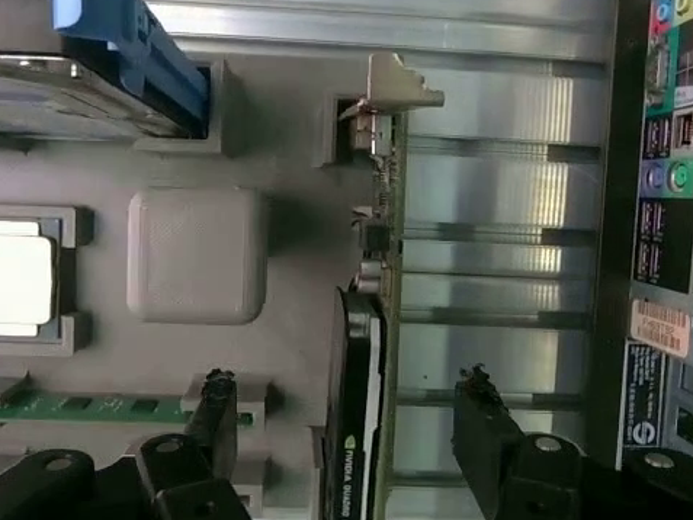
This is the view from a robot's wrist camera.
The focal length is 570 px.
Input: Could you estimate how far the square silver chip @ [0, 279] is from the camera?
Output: 24.2 centimeters
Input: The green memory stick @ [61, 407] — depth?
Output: 24.4 centimeters
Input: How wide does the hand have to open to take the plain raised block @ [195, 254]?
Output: 2.9 centimeters
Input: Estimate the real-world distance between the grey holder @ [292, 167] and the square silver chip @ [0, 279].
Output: 13.4 centimeters
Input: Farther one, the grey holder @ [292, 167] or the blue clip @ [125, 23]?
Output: the grey holder
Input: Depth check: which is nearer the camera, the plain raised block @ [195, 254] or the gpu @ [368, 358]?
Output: the plain raised block
